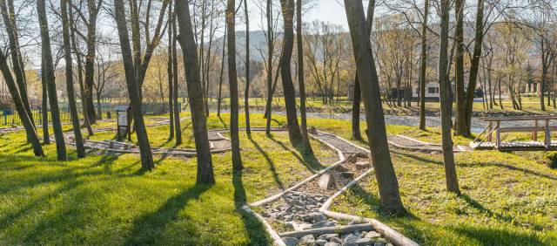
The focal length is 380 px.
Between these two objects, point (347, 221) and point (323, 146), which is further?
point (323, 146)

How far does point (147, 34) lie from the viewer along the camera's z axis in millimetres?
13992

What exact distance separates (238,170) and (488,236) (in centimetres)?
661

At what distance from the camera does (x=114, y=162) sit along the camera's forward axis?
1060cm

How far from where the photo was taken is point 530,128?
11109mm

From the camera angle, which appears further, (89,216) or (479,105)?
(479,105)

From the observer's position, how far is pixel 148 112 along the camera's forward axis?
37.0 meters

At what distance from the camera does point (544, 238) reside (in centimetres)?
420

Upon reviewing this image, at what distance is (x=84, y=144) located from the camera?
14820 mm

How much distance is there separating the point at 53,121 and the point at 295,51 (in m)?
34.3

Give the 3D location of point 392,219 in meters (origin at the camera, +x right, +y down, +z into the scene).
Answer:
(1.62, 1.36, 5.41)

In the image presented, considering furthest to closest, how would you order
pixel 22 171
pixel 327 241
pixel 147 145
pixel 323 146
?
1. pixel 323 146
2. pixel 147 145
3. pixel 22 171
4. pixel 327 241

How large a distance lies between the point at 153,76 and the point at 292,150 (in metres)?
32.2

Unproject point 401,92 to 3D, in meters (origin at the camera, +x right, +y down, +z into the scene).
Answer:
(16.82, -4.10, 52.16)

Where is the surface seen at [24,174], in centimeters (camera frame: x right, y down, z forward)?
(-496, 101, 747)

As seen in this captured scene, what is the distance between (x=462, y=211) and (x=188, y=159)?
8.05 meters

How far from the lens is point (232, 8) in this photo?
959 centimetres

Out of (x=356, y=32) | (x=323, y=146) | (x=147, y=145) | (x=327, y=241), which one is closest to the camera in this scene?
(x=327, y=241)

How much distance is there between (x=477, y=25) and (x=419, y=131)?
5.68m

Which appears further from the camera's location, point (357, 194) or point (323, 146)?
point (323, 146)

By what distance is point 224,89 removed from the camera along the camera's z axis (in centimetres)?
7669

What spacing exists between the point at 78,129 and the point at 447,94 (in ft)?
31.9

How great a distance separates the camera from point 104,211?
5.06 metres
